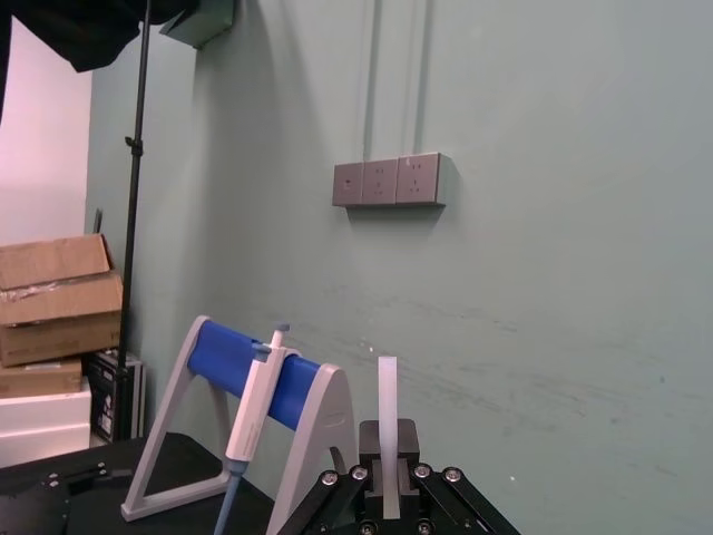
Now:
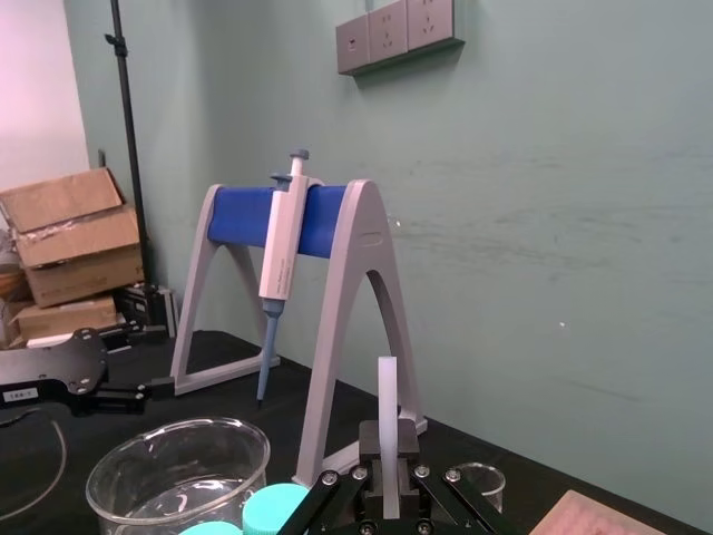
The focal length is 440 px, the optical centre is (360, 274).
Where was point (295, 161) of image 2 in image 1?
[276, 333]
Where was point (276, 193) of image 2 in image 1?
[255, 362]
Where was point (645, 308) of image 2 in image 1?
[586, 479]
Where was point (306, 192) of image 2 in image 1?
[283, 361]
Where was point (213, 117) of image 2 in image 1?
[212, 210]
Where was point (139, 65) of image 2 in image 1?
[151, 146]
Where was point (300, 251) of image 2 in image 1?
[270, 414]
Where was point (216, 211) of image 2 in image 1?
[199, 344]
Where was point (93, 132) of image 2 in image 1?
[94, 192]
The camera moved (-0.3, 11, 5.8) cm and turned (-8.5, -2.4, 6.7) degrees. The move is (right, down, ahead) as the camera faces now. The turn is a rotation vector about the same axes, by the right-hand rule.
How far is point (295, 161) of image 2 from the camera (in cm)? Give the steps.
Same point in image 1: (276, 333)
Lens distortion: small
Without the rotation = (276, 333) rotated by (8.5, 2.4, -6.7) degrees = (299, 275)
Shift in y = 275 − 161 = 114 px
Pixels from centre = 275 − 274 = 1 px
Depth = (focal length × move down − pixels from centre × move ahead) ÷ shift = (440 × 11 − 1 × 5.8) ÷ 114 = (4840 − 5.8) ÷ 114 = 4834.2 ÷ 114 = 42.4 cm
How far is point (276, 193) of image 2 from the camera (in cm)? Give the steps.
Same point in image 1: (255, 362)
Lens distortion: small
Without the rotation = (255, 362) rotated by (8.5, 2.4, -6.7) degrees = (283, 305)
Shift in y = 305 − 193 = 112 px
Pixels from centre = 305 − 274 = 31 px
Depth = (focal length × move down − pixels from centre × move ahead) ÷ shift = (440 × 11 − 31 × 5.8) ÷ 112 = (4840 − 179.8) ÷ 112 = 4660.2 ÷ 112 = 41.6 cm
